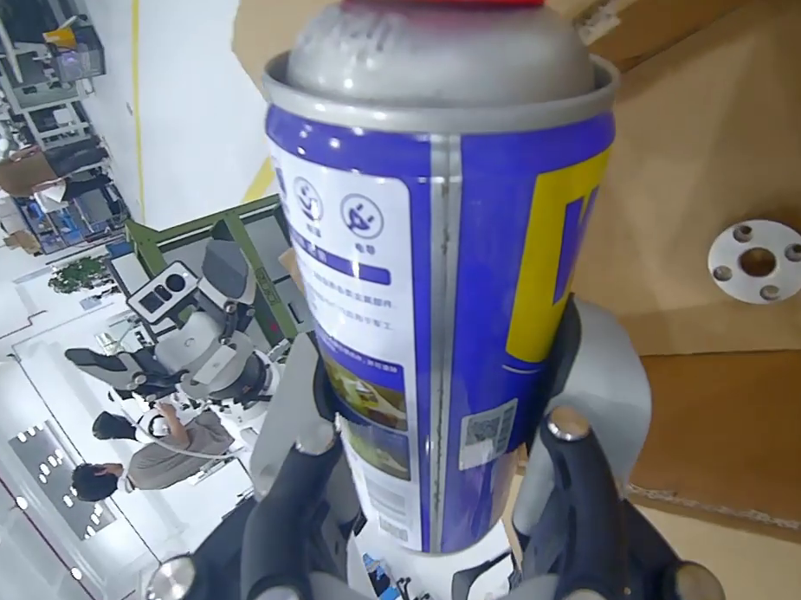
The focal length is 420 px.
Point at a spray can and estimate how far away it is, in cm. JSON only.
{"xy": [437, 257], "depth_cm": 6.9}
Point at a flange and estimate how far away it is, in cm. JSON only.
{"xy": [759, 262], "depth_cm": 25.4}
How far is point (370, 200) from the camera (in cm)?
6.3
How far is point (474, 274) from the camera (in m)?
0.07
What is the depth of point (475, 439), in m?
0.10
